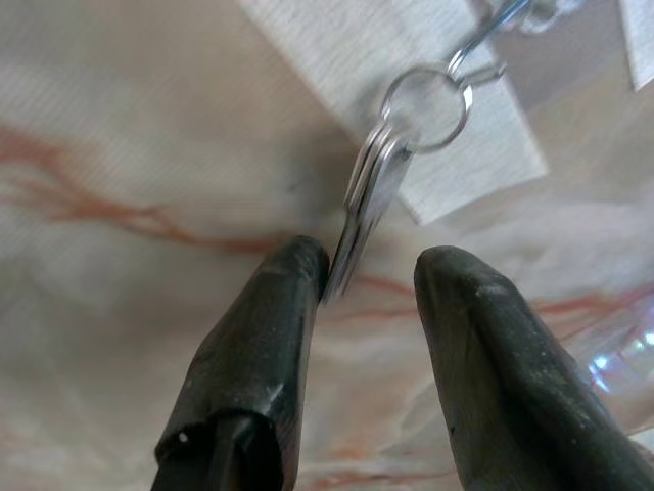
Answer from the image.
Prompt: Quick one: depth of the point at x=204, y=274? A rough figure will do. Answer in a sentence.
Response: The point at x=204, y=274 has a depth from the camera of 116 mm.

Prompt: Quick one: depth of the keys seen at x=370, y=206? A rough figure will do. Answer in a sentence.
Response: The keys seen at x=370, y=206 has a depth from the camera of 102 mm.

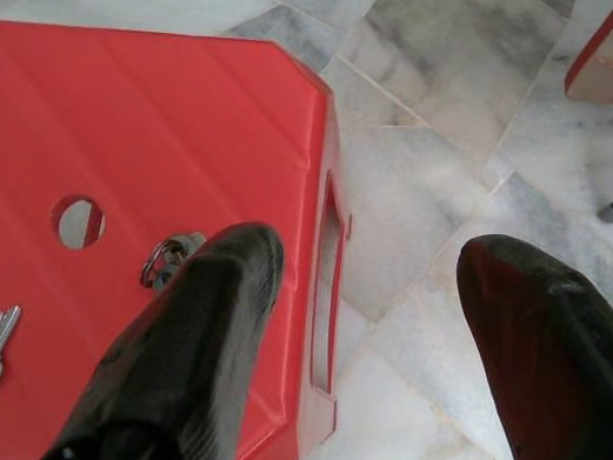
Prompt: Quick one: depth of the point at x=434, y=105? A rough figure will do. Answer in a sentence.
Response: The point at x=434, y=105 has a depth from the camera of 761 mm.

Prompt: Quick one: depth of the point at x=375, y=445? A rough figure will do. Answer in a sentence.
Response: The point at x=375, y=445 has a depth from the camera of 627 mm.

